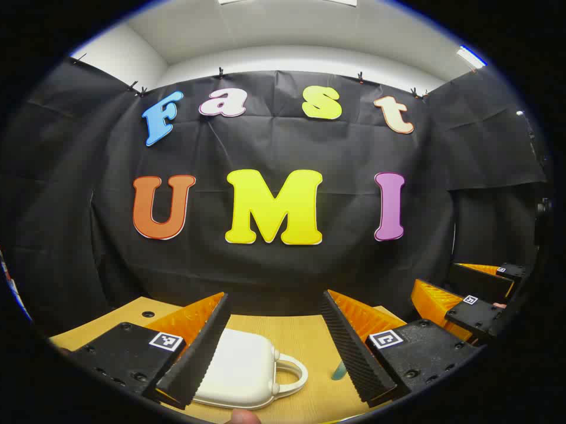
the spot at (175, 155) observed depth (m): 0.638
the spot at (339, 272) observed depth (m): 0.611
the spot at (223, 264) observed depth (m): 0.595
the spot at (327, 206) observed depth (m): 0.623
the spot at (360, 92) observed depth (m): 0.693
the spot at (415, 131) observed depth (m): 0.680
